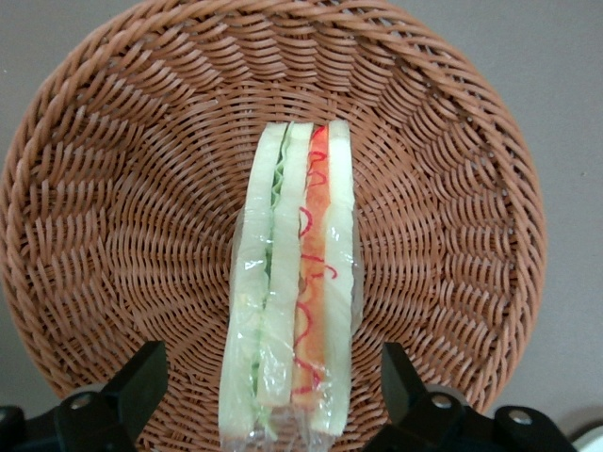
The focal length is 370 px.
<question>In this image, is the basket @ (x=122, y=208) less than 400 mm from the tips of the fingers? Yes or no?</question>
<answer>yes</answer>
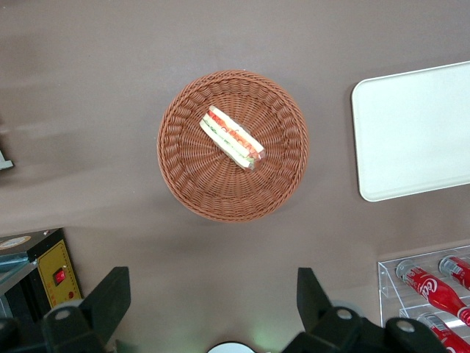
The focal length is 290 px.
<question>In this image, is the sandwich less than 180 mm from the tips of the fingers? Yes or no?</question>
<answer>no</answer>
